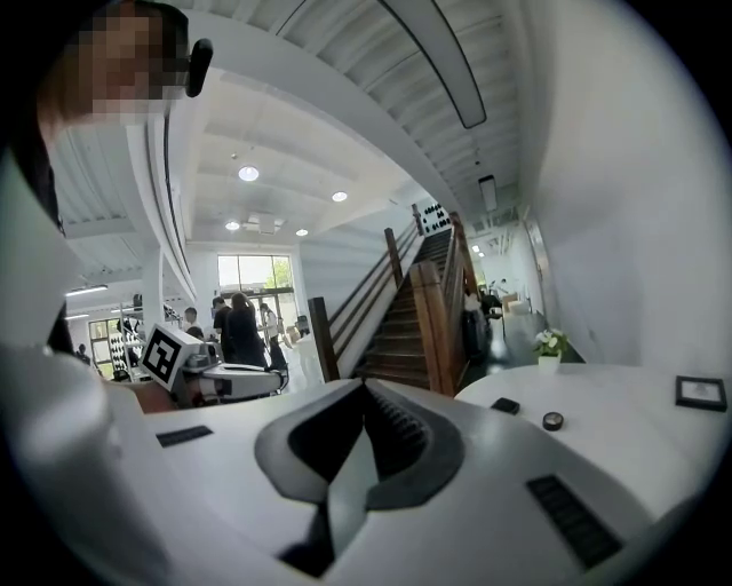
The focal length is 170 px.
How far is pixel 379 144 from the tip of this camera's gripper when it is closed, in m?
1.73

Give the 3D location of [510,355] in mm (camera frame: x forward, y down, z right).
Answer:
(1995, 895, 2053)

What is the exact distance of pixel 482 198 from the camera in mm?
2717

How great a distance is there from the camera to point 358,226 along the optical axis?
3.02 metres

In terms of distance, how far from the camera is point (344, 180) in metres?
5.28

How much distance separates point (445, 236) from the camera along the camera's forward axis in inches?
177.23

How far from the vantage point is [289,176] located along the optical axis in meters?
4.55

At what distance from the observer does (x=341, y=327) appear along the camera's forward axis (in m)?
2.27

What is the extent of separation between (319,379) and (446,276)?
6.610ft

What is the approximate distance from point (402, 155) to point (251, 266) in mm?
7370

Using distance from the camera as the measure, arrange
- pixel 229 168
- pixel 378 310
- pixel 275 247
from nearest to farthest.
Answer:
pixel 378 310
pixel 229 168
pixel 275 247

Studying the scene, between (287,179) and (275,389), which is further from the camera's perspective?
(287,179)

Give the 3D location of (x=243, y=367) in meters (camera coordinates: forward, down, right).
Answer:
(0.216, 0.113, -0.190)

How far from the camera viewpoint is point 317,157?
13.625 feet

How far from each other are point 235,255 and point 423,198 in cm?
819.3

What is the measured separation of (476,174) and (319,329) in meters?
3.06

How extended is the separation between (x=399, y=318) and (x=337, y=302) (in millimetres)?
1039

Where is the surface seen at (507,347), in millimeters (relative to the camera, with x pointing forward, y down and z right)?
(2288, 876, 2252)

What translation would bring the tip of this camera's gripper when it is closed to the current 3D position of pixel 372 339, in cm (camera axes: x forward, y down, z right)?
(247.3, 65.0, 6.6)

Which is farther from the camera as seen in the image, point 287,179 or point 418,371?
point 287,179

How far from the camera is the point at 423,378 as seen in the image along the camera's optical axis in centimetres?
159.5

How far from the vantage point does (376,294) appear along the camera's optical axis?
114.74 inches

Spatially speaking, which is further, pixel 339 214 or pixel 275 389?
pixel 339 214

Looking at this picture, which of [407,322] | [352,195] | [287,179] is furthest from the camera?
[352,195]

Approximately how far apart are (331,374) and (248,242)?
24.050 ft

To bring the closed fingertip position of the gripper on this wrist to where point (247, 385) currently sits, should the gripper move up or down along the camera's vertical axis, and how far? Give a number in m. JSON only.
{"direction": "down", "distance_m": 0.065}

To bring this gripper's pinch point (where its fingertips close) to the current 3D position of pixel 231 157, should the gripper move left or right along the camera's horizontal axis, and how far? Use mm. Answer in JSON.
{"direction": "left", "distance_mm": 3596}
